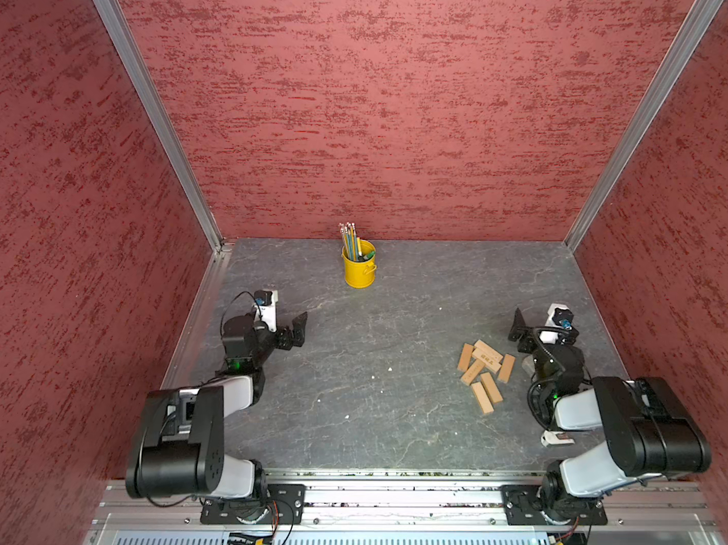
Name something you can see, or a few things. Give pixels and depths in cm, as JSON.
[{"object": "yellow metal bucket", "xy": [359, 273], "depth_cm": 106.0}, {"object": "bundle of coloured pencils", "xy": [354, 247], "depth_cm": 105.3}, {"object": "small white adapter box", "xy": [549, 437], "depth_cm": 82.3}]
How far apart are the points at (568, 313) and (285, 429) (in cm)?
66.9
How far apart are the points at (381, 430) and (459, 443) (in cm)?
17.9
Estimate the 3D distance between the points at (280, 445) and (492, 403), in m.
0.50
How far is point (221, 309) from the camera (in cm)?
106.8
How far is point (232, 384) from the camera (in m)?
0.61
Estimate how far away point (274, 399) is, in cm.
89.8
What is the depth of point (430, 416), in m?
0.88
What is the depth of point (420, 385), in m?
0.92
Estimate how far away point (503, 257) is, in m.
1.21
